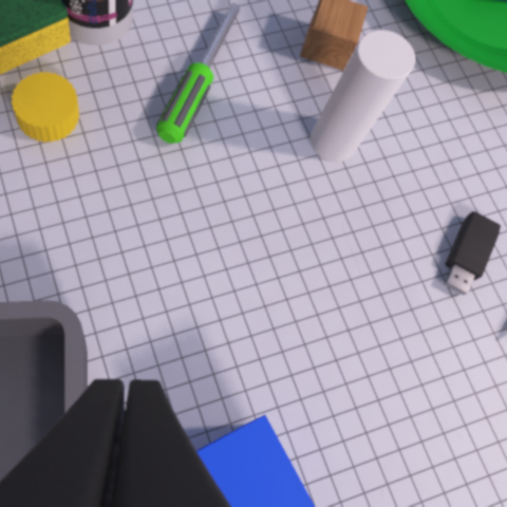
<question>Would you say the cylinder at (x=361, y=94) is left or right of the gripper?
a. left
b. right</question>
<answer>b. right</answer>
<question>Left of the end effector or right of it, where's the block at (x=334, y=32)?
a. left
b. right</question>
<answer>b. right</answer>
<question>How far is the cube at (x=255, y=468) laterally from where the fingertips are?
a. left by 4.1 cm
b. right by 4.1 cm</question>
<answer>b. right by 4.1 cm</answer>
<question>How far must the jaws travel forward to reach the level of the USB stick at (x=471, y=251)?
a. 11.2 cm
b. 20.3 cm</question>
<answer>b. 20.3 cm</answer>
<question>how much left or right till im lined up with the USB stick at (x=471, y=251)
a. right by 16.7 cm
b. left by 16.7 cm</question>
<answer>a. right by 16.7 cm</answer>
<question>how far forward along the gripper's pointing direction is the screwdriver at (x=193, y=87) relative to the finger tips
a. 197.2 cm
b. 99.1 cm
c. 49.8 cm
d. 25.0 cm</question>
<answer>d. 25.0 cm</answer>
